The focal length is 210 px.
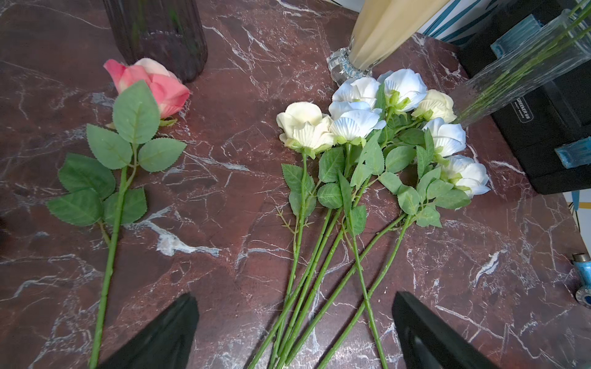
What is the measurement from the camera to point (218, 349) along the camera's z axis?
21.8cm

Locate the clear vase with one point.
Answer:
(517, 70)

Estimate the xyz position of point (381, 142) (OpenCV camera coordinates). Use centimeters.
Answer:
(15.0, -6.7, 35.8)

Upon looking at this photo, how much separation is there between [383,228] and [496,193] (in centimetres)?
32.0

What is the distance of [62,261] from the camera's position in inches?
7.86

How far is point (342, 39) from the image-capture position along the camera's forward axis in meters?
0.425

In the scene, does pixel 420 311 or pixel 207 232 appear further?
pixel 207 232

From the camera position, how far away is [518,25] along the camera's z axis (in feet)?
1.435

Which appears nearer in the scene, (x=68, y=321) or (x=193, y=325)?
(x=193, y=325)

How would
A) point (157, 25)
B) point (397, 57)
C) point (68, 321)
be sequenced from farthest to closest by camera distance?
1. point (397, 57)
2. point (157, 25)
3. point (68, 321)

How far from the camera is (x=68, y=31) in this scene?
0.850 feet

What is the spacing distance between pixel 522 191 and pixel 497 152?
9.9 cm

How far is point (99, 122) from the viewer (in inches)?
9.63

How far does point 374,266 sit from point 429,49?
53.8 cm

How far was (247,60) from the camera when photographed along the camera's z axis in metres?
0.335

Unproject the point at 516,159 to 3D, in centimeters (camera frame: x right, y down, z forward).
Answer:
(54.6, -5.7, 51.0)

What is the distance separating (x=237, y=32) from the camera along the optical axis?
1.130 feet

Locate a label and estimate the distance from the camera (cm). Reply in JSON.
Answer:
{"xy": [524, 109], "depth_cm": 46.8}

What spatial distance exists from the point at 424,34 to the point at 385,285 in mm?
639
